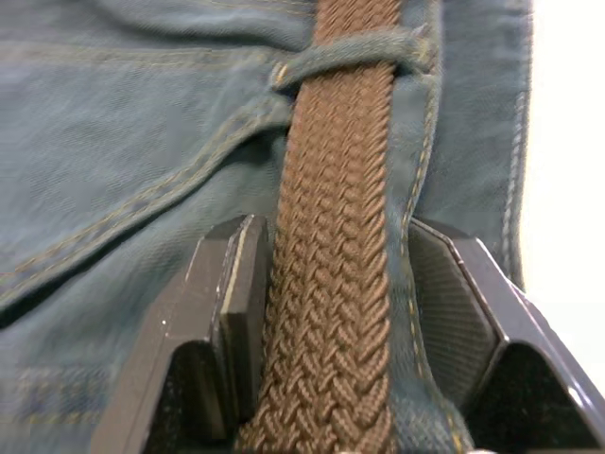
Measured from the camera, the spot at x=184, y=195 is 10.9 cm away.
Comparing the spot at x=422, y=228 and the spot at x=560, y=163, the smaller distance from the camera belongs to the spot at x=422, y=228.
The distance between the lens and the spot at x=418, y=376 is 7.1 cm.
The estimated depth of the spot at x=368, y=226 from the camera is 8.0 cm.
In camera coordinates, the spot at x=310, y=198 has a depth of 8.9 cm.
